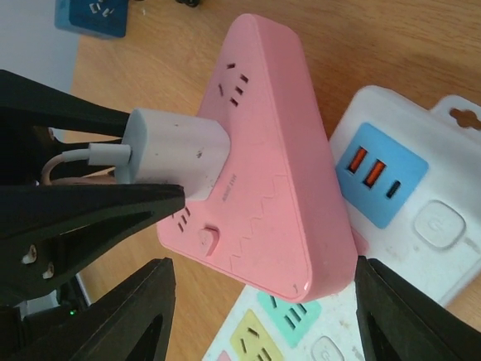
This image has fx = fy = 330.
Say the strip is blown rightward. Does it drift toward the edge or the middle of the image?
The edge
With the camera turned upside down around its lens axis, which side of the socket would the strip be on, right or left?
Left
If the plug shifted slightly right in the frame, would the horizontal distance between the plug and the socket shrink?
Yes
